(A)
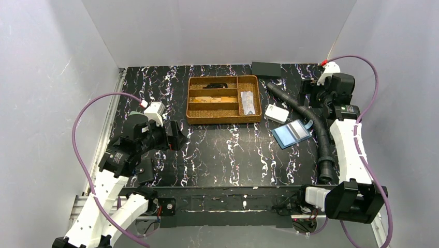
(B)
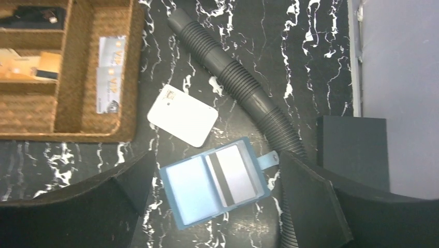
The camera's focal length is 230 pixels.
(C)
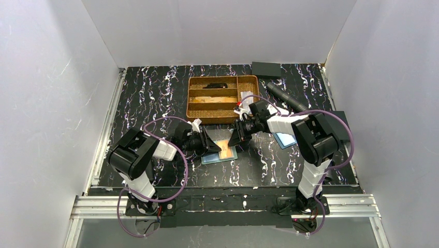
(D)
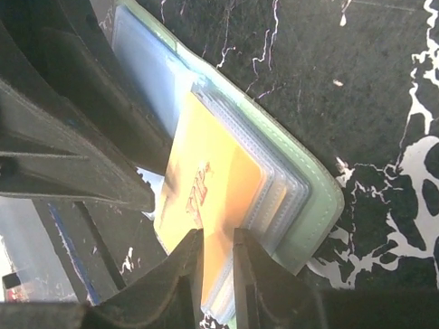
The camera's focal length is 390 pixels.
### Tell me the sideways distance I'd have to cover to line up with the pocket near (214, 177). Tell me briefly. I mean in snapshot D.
Estimate: 0.2 inches to the right.

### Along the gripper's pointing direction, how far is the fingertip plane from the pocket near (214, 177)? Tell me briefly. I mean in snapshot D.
Roughly 0.9 inches ahead of the tips.

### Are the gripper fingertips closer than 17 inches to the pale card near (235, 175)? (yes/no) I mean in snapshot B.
Yes.

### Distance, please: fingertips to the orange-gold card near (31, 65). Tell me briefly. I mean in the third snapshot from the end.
Around 17.3 inches, I'd say.

